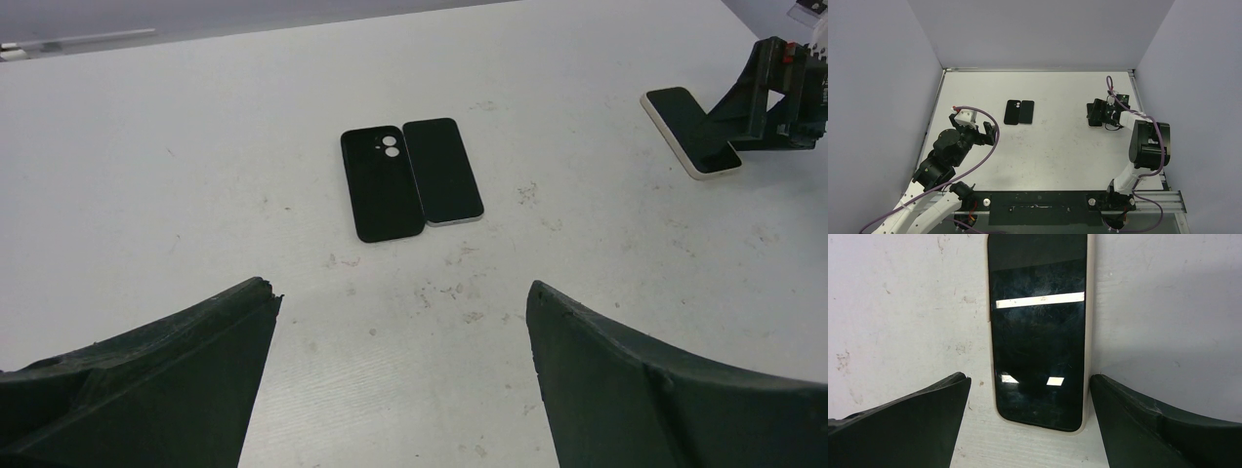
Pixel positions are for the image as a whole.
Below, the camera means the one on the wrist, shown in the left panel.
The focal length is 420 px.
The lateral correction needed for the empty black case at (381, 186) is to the left.
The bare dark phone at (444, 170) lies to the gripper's right.
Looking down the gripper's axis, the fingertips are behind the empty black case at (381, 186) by 27.2 centimetres.
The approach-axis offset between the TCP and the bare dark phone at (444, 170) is 29.8 centimetres.
